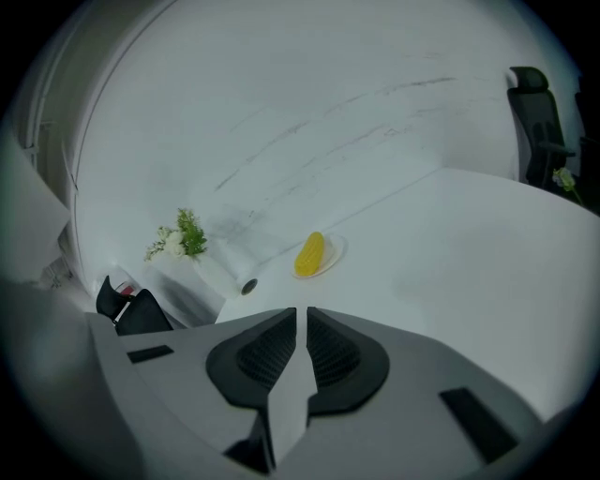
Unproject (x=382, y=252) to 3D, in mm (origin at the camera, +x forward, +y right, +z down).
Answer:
(261, 165, 28)

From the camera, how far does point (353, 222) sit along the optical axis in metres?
0.418

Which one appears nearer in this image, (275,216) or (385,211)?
(385,211)

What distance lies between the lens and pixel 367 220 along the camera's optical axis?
384 millimetres

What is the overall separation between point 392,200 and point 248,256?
1.811ft

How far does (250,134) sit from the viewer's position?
0.355 metres

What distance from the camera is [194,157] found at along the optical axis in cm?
37.7

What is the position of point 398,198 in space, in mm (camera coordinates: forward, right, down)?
(381, 305, -127)

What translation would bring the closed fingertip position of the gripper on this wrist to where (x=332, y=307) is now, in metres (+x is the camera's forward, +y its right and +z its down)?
(0.124, 0.062, 0.067)

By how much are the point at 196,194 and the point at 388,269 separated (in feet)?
2.017

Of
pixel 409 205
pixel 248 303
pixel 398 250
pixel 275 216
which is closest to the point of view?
pixel 398 250

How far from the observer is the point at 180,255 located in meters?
0.317

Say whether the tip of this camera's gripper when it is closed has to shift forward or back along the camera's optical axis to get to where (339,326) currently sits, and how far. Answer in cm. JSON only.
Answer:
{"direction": "back", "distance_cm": 3.1}

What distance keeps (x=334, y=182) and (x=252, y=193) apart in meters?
0.263

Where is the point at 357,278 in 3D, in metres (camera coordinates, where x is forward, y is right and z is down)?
(0.250, 0.106, 0.075)

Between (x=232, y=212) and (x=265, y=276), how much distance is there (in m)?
0.252

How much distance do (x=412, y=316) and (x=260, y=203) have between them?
470 millimetres

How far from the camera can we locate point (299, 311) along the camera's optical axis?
0.262m

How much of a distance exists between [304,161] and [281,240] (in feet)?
0.902

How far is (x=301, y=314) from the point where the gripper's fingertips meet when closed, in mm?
174

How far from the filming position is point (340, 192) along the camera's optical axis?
0.429 meters

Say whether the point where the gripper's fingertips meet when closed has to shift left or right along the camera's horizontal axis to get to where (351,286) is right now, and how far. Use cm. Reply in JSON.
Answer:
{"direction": "right", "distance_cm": 9.8}

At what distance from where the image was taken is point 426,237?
219 mm

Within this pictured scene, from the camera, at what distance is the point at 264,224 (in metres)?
0.482

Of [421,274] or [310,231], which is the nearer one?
[421,274]

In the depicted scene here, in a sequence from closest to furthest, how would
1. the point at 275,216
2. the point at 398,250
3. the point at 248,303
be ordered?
the point at 398,250
the point at 248,303
the point at 275,216
